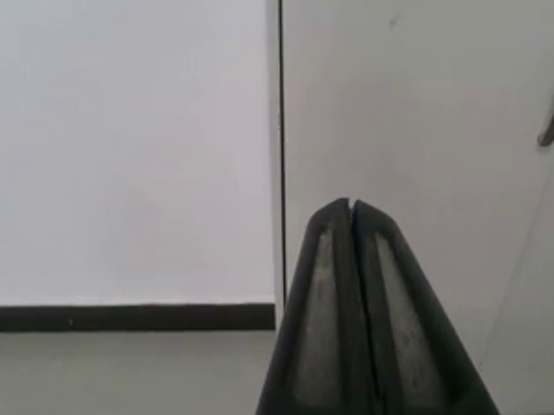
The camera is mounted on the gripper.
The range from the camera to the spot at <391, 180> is 0.565m.
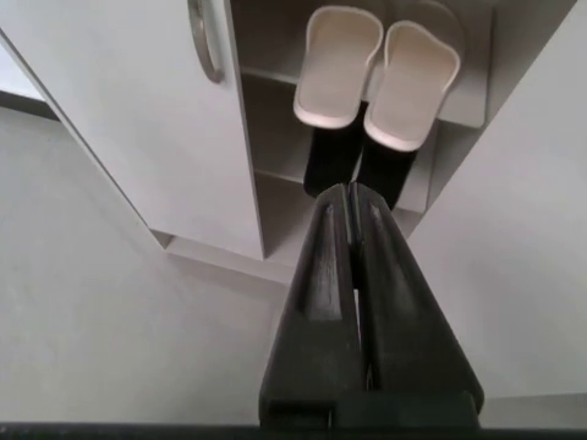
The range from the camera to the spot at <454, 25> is 0.515m.
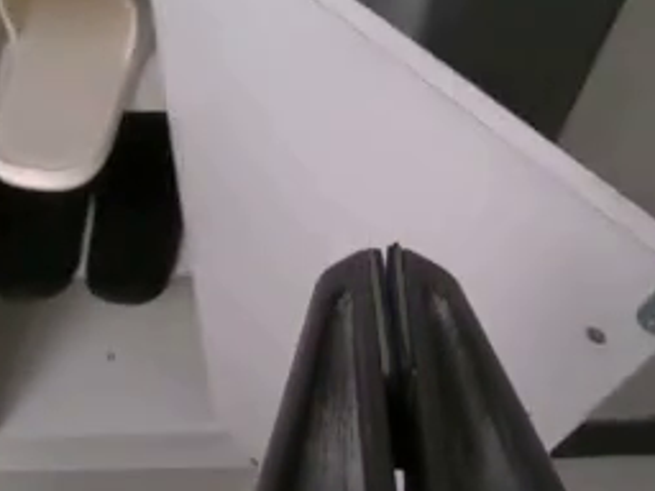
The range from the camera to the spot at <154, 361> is 0.991m.
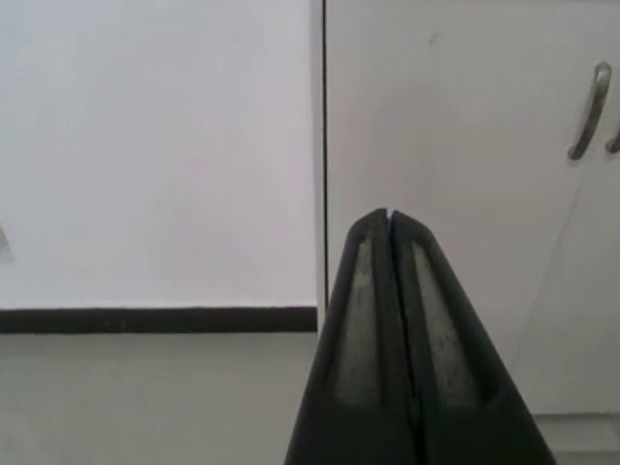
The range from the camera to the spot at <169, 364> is 1.124m.
